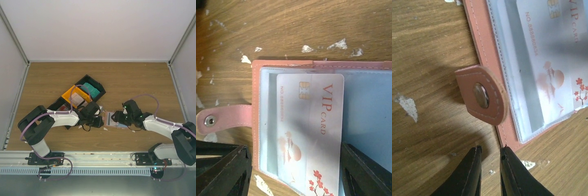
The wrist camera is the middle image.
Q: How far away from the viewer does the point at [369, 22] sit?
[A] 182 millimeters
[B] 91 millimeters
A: [B]
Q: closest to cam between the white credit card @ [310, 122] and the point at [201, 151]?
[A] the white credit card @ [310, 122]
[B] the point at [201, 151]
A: [A]
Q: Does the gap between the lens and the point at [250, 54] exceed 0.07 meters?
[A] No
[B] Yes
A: [B]
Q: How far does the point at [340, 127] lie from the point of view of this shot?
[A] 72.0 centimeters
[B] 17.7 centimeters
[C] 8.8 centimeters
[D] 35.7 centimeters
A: [C]
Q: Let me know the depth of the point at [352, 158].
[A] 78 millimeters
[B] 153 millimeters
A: [A]
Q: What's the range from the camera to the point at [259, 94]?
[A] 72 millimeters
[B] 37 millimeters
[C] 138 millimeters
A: [C]
